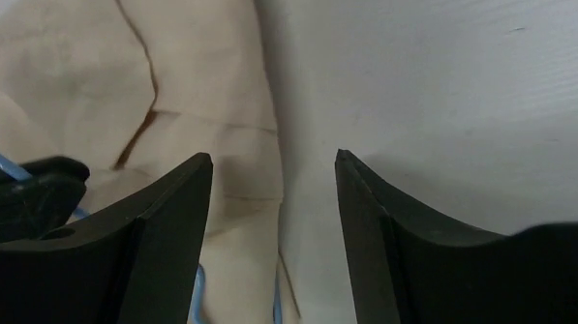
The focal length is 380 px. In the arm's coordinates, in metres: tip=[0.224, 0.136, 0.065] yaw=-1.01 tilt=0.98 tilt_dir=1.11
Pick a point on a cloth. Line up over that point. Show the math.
Cloth: pixel (122, 67)
Spot straight below the gripper: (331, 144)
Offset right in the image: about -0.108 m
Offset up in the image: about 0.039 m
Image right, in the arm's axes = (cos(yaw), sin(yaw)) = (cos(-1.01), sin(-1.01)) = (0.532, -0.847)
Image up, in the arm's axes = (-sin(yaw), cos(yaw)) = (0.847, 0.532)
Move = offset right * image right + offset up * image up = -0.108 * (0.532, -0.847) + 0.039 * (0.847, 0.532) = (-0.024, 0.112) m
New position = tip + move = (0.224, 0.136) + (-0.024, 0.112) = (0.200, 0.248) m
Length of the move = sqrt((-0.024)^2 + 0.112^2) = 0.115 m
Lined up to begin with (within 0.02 m)? 0.115 >= 0.02, so no
